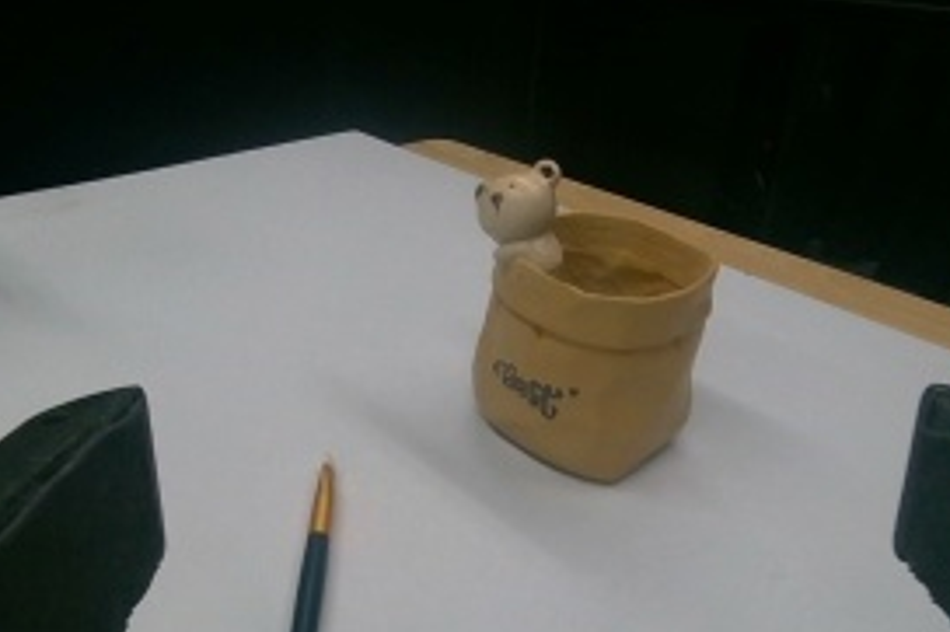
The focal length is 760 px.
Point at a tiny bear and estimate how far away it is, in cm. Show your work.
Pixel: (515, 197)
Edges: (480, 214), (553, 214)
Size in pixels = 553 - 480 = 73 px
Real size ≈ 2.5 cm
Distance = focal length · real size / size in pixels = 760 · 2.5 / 73 = 26.0 cm
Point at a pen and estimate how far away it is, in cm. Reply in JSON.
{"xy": [316, 553], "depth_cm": 23.8}
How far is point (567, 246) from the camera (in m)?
0.303
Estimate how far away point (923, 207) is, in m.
1.866
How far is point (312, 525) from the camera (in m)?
0.250
